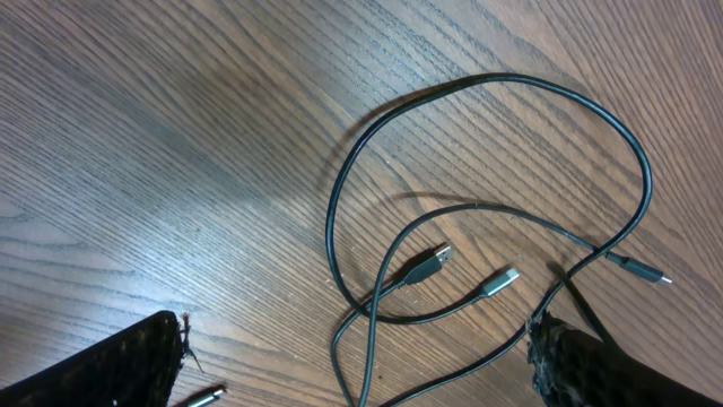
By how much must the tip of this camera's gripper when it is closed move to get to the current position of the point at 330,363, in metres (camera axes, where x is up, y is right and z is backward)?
(-0.094, -0.025, -0.199)

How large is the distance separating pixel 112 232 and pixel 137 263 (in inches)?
0.98

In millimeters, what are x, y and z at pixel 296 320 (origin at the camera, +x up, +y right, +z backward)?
(-86, -49, -271)

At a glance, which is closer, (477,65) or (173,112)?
(173,112)

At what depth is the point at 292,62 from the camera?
0.201m

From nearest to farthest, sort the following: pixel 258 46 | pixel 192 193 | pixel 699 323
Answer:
1. pixel 258 46
2. pixel 192 193
3. pixel 699 323

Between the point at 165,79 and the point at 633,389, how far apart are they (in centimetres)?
22.2

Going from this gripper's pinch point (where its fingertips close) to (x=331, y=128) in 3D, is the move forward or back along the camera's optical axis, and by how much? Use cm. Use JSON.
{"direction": "forward", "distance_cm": 12.4}

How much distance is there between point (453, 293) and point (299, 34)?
0.698 ft

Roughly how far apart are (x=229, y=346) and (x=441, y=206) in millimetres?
184

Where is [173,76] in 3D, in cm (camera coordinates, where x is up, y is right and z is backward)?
(6.8, -10.0, -19.3)

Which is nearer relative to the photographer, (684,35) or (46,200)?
(46,200)

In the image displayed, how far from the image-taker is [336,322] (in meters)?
0.279

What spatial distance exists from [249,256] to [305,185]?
0.062 meters

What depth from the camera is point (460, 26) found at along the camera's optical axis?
0.687ft

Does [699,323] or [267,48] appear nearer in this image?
[267,48]

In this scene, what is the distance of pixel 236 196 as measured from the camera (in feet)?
0.738

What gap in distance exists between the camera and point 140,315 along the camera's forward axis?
246mm

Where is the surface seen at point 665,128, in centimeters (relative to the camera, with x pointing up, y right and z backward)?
(5.5, 22.0, -26.4)

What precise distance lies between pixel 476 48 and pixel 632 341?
1.090 feet

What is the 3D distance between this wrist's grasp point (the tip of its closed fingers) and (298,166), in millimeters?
147

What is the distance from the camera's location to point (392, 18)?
201mm

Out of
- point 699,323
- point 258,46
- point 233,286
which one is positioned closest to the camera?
point 258,46

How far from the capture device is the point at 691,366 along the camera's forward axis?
0.393 m

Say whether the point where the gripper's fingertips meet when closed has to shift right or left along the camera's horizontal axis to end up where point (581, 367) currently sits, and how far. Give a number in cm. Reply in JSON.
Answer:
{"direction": "right", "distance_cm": 4.7}

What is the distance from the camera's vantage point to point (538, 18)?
216 millimetres

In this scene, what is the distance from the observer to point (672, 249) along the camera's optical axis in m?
0.315
